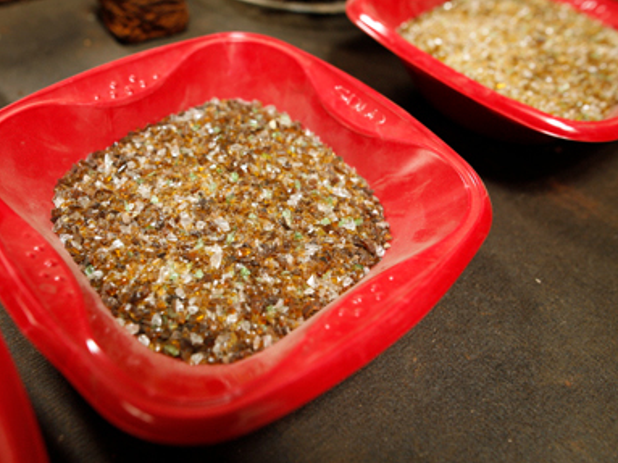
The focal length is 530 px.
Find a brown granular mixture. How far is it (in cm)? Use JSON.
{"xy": [220, 229], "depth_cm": 21.2}
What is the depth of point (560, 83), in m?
0.29
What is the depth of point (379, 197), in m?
0.24
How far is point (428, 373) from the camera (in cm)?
20.9
